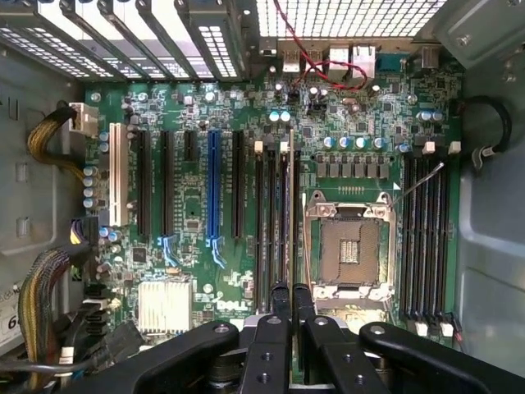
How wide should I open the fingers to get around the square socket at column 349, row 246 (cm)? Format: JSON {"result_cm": 4.8}
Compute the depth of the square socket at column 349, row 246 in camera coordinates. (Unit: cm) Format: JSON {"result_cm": 27.4}
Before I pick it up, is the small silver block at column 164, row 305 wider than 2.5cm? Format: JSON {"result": true}
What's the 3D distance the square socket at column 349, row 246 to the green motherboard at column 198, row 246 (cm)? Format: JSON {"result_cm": 13.1}
